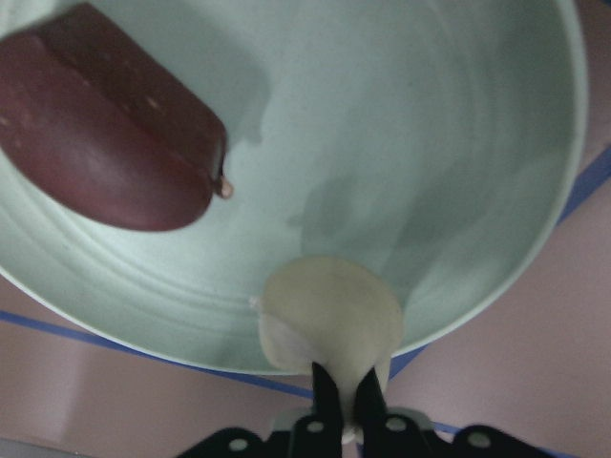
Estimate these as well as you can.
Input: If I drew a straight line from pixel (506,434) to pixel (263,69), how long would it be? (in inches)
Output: roughly 4.6 inches
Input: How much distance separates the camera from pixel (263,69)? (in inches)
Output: roughly 5.1 inches
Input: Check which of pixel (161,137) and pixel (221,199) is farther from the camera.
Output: pixel (221,199)
